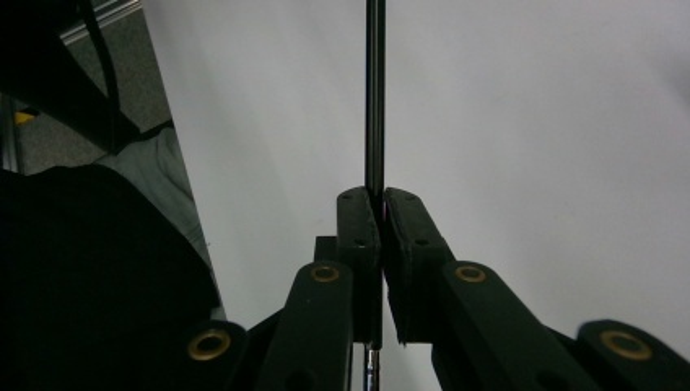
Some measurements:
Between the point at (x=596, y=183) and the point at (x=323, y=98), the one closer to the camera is the point at (x=596, y=183).
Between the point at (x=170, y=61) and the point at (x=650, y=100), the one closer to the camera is the point at (x=650, y=100).
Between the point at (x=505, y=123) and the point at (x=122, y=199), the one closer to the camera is the point at (x=505, y=123).
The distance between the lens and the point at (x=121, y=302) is 0.250m.
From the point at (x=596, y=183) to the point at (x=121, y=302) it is 0.314m.
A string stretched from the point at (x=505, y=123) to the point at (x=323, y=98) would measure 0.115m.
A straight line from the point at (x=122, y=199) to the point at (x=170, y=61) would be 0.137m long.
